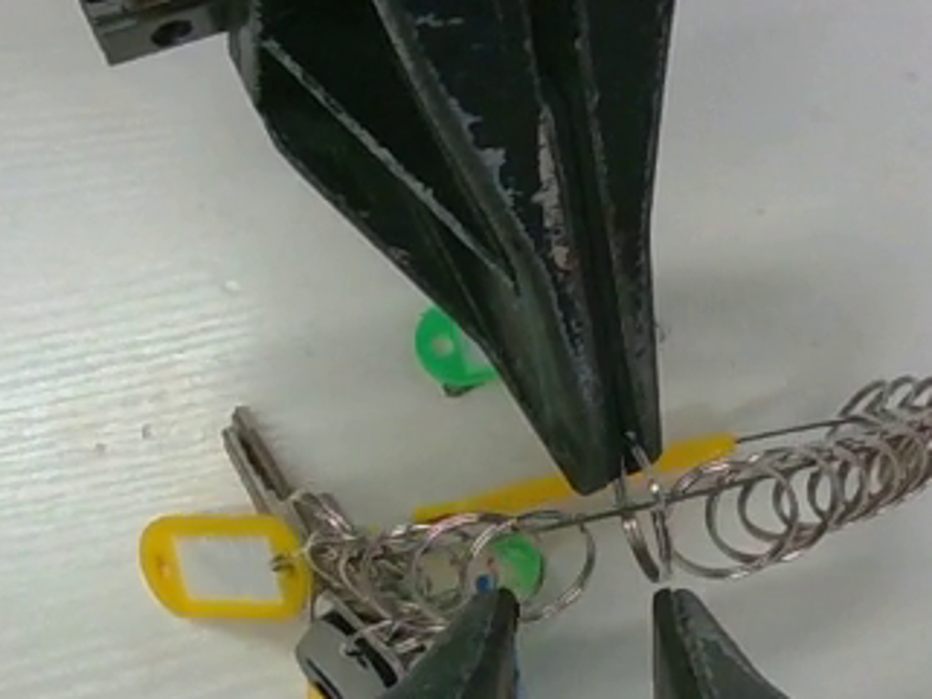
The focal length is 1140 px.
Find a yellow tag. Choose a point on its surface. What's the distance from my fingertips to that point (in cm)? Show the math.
Where the fingertips would meet: pixel (586, 610), depth ≈ 14.9 cm
Yellow tag: pixel (210, 567), depth ≈ 24.7 cm
Forward = object depth - fingertip depth = 24.7 - 14.9 = 9.8 cm
Right of the fingertips ≈ -8.3 cm
Down from the fingertips ≈ 0.2 cm
Total distance = √(forward² + right² + down²) = √(9.8² + (-8.3)² + 0.2²) = 12.8 cm
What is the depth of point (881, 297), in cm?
29.4
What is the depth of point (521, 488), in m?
0.264
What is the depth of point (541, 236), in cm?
14.3
